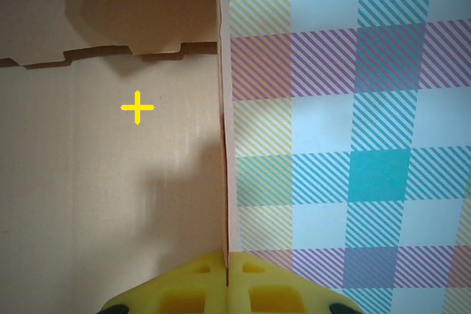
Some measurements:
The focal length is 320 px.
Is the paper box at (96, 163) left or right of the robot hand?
left
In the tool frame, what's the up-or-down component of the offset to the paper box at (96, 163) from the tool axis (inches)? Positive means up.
0.5
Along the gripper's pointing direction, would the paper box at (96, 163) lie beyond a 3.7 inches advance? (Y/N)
N
